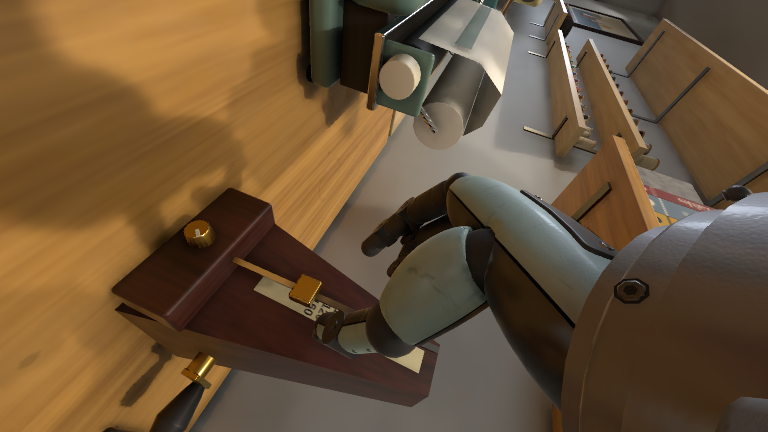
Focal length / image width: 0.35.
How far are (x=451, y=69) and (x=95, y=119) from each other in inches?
11.73

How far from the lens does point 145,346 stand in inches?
8.22

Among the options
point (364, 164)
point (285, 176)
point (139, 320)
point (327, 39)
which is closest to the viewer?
point (139, 320)

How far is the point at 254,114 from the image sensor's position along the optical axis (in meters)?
0.226

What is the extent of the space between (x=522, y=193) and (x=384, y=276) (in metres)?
0.430

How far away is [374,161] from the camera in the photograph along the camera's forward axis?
2.317ft

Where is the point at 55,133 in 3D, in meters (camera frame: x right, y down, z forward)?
(-0.134, -0.034, 0.117)

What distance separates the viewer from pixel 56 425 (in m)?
0.166

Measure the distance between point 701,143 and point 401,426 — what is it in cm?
124.3

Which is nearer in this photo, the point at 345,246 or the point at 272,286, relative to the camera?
the point at 272,286

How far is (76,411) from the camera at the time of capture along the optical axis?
0.175m

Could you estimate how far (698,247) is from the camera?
0.116 feet

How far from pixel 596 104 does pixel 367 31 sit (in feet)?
4.012

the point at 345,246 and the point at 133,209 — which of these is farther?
the point at 345,246

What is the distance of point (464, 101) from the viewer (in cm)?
26.9

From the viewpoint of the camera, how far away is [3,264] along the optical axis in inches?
4.61

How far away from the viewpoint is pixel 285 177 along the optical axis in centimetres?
31.0

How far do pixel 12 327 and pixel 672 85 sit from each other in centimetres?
177.6

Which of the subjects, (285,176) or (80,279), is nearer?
(80,279)

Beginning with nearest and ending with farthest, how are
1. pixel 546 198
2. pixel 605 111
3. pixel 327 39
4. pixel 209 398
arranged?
pixel 327 39
pixel 209 398
pixel 546 198
pixel 605 111

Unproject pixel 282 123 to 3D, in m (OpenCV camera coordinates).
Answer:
(-0.095, -0.086, 0.267)

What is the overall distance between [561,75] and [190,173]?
1.337 metres

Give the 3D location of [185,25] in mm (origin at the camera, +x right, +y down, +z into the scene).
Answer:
(-104, -100, 150)
